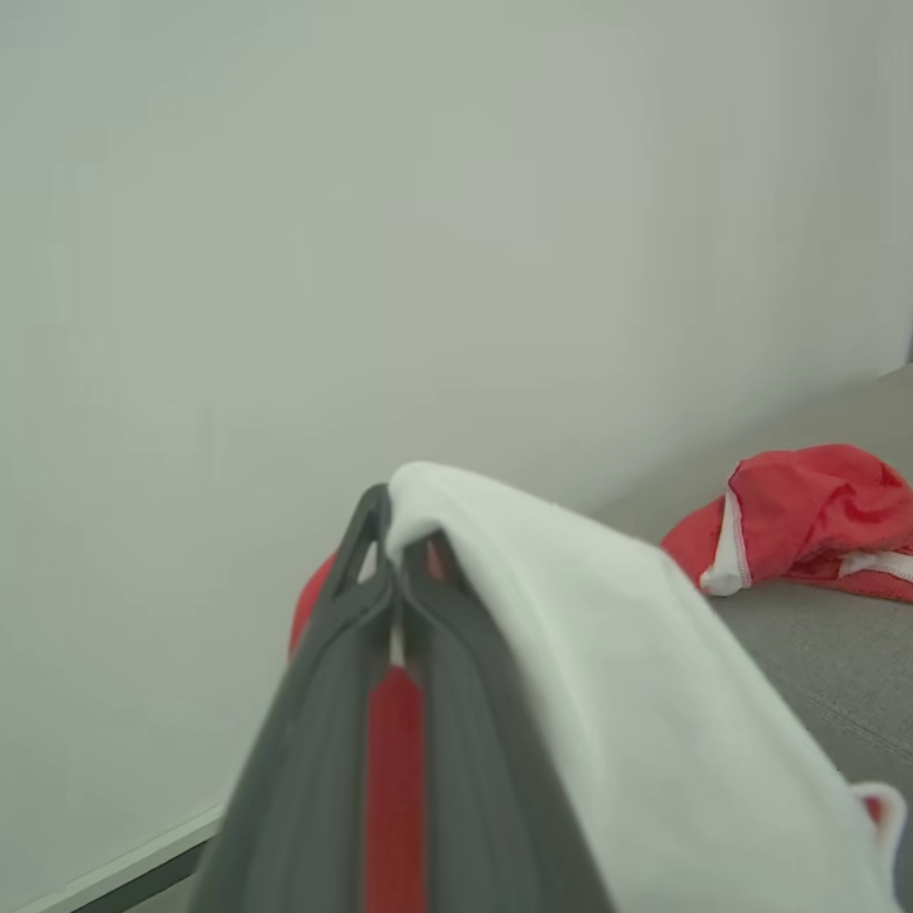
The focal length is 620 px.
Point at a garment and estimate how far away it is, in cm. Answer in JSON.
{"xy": [815, 521], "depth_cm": 46.6}
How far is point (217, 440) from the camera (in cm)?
54.5
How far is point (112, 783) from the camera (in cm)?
59.2
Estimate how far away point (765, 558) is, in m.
0.474
